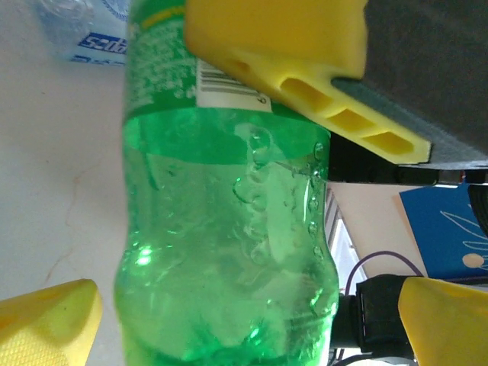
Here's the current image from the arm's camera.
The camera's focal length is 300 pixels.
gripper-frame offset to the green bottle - left: 1 cm; up: 2 cm; back: 2 cm
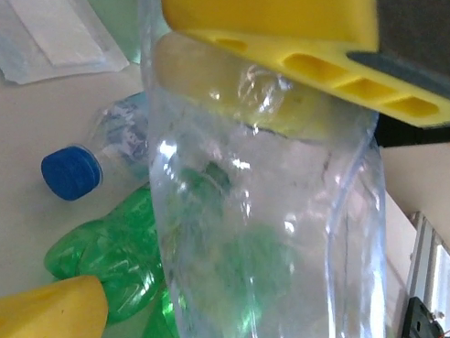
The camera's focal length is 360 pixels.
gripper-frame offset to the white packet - left: 20 cm; up: 4 cm; forward: 24 cm
